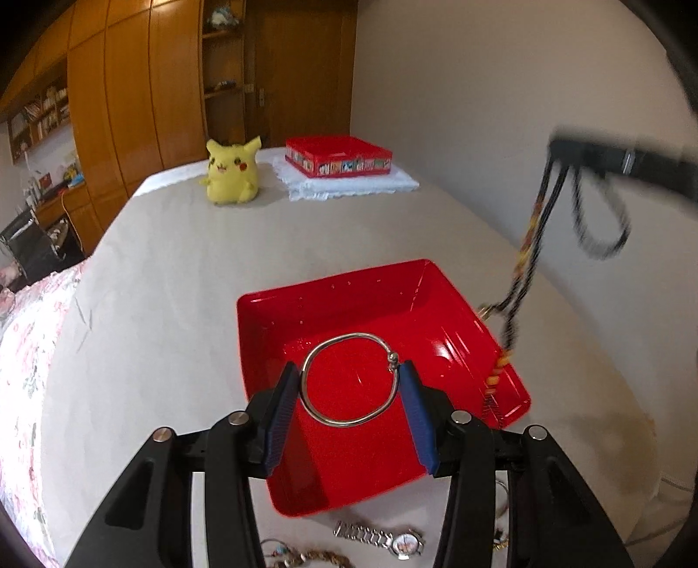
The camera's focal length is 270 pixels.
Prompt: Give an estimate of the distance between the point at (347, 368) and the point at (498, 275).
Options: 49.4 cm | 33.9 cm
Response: 33.9 cm

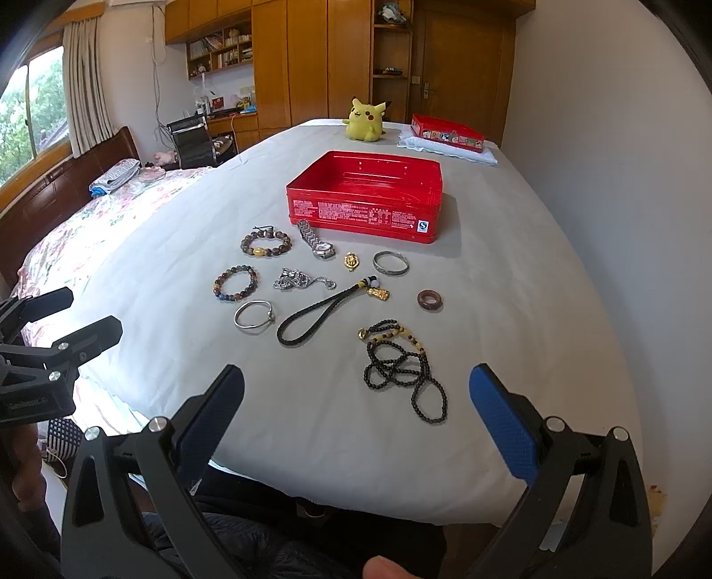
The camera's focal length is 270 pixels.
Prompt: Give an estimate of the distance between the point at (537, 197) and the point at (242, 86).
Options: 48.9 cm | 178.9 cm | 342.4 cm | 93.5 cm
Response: 342.4 cm

